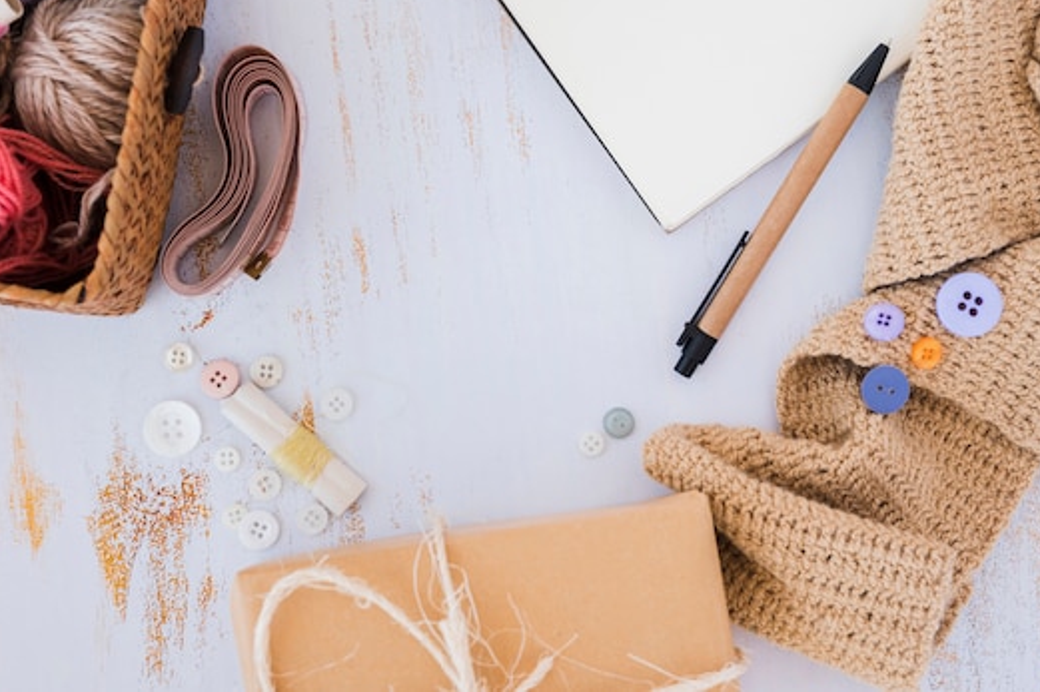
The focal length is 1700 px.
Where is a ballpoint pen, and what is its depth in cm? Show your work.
Location: (775, 216)
Endpoints: (679, 371), (883, 44)
Apparent span = √((883 - 679)² + (371 - 44)²) = 385 px
Physical span ≈ 14.0 cm
Depth = focal length · physical span / apparent span = 1700 · 14.0 / 385 = 61.8 cm
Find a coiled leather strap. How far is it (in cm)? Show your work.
Location: (244, 178)
Endpoints: (208, 292), (274, 56)
Apparent span = √((274 - 208)² + (292 - 56)²) = 245 px
Physical span ≈ 8.9 cm
Depth = focal length · physical span / apparent span = 1700 · 8.9 / 245 = 61.8 cm
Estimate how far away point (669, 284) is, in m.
0.63
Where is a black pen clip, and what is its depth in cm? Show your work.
Location: (713, 292)
Endpoints: (679, 346), (749, 232)
Apparent span = √((749 - 679)² + (346 - 232)²) = 134 px
Physical span ≈ 4.9 cm
Depth = focal length · physical span / apparent span = 1700 · 4.9 / 134 = 62.2 cm
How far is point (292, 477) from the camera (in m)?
0.61
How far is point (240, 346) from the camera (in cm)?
62.1
